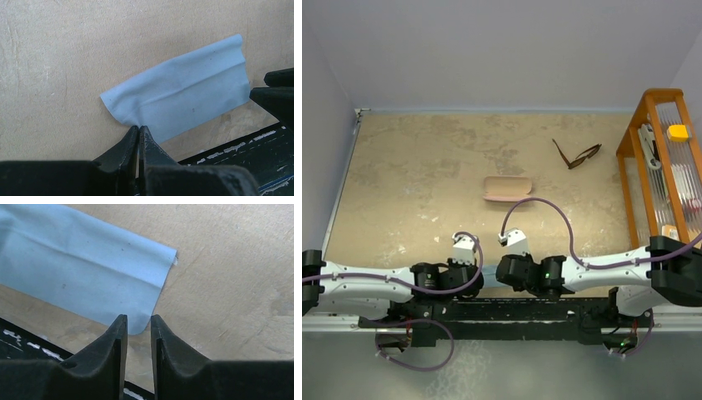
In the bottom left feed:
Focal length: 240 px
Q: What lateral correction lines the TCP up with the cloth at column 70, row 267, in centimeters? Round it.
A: left 5
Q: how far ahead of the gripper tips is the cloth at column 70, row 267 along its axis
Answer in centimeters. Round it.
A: 4
